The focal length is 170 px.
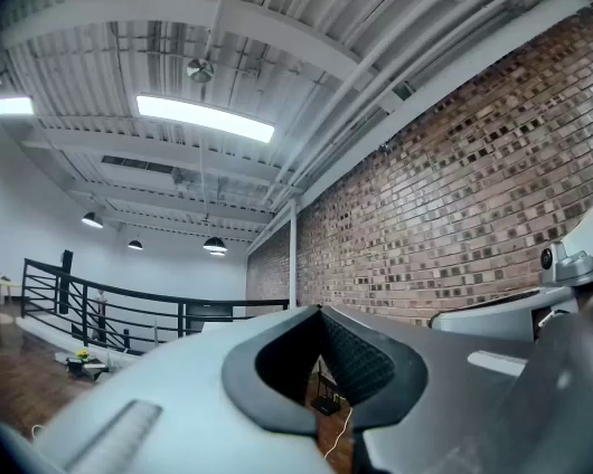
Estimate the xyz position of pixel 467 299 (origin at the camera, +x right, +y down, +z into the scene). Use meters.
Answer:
(0.912, 0.365, 0.628)

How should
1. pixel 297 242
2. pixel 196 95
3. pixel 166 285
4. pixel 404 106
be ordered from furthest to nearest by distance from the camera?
pixel 166 285 > pixel 297 242 > pixel 196 95 > pixel 404 106

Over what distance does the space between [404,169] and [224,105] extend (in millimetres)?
1994

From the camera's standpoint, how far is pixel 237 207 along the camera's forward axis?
13.730 feet

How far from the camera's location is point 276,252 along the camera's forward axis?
3765 millimetres

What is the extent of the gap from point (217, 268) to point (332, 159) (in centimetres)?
600.1

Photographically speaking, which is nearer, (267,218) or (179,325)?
(179,325)

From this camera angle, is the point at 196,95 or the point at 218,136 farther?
the point at 218,136

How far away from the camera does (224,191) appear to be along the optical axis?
2.96 meters

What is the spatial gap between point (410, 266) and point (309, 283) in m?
1.47

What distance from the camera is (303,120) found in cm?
175.8

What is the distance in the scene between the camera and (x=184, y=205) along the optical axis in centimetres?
363.8

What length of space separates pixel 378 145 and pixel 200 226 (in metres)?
5.88

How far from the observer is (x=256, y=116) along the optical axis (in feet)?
5.66

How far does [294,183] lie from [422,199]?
1.80 metres

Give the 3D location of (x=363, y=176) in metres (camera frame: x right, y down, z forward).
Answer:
(0.647, -0.601, 1.511)

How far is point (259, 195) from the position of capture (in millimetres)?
3236

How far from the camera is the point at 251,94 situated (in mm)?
1439

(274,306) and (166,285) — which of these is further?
(166,285)

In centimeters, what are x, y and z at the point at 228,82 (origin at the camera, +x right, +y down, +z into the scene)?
(-73.8, -153.4, 128.2)

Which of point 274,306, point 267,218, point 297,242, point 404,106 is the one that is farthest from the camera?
point 267,218

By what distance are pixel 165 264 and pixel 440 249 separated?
761.8 centimetres

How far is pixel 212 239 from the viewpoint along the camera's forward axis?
137.61 inches
